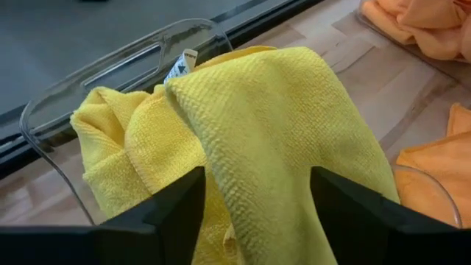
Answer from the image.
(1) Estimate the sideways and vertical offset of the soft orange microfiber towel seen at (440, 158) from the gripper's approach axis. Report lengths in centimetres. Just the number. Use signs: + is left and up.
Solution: [-20.9, -5.6]
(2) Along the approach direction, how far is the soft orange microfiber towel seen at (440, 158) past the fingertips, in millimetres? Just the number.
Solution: 135
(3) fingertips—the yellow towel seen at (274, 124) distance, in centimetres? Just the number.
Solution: 2.5
